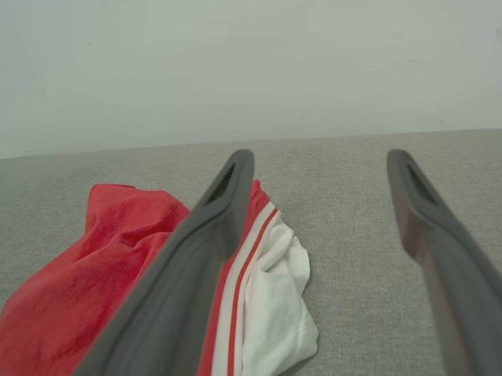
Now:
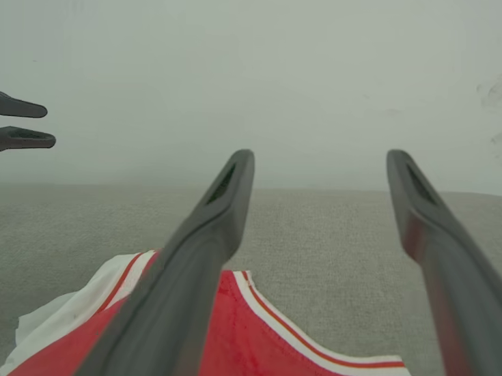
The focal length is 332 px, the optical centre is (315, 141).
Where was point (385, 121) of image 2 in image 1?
[410, 72]
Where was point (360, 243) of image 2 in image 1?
hidden
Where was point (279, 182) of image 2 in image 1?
[315, 138]
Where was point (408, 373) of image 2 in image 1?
hidden
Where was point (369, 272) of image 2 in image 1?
hidden
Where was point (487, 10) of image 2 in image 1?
out of view
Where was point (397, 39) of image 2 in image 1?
out of view
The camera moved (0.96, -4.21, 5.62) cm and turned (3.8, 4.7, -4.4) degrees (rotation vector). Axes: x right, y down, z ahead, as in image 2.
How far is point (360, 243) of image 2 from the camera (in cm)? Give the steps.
In image 1: hidden, so can't triangulate
Estimated depth ~ 34.9 cm
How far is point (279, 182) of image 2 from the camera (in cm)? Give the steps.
In image 1: (315, 138)
Lens distortion: small
Corrected for the turn = (315, 138) rotated by (-3.8, -4.7, 4.4) degrees = (287, 159)
Parallax in y = 159 - 182 = -23 px
Pixels from centre = 159 - 141 = 18 px
Depth = (focal length * move down - pixels from centre * move ahead) / parallax = (332 * (-4.21) - 18 * 5.62) / (-23) = (-1397.72 - 101.16) / (-23) = -1498.88 / (-23) = 65.2 cm
